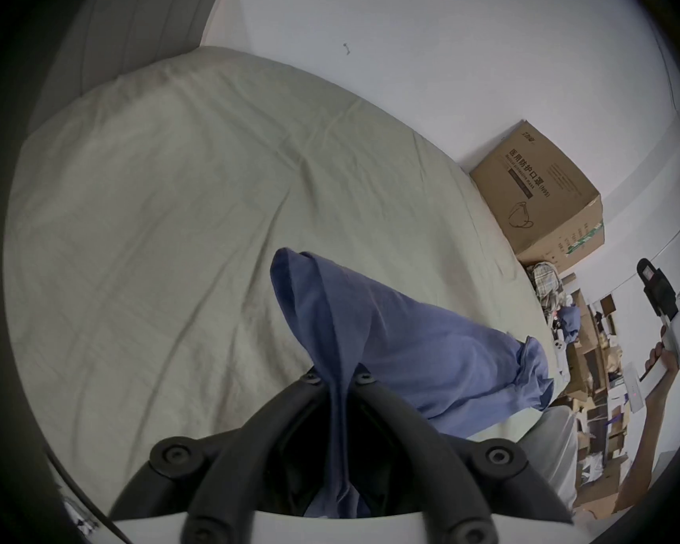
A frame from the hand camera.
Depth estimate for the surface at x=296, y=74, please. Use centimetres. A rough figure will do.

approx. 59 cm

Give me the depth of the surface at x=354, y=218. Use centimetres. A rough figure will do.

approx. 31 cm

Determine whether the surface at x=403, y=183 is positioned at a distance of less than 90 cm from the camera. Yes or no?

yes

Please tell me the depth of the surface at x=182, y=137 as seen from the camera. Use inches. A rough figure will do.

approx. 9 in

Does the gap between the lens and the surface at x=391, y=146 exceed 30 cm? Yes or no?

yes

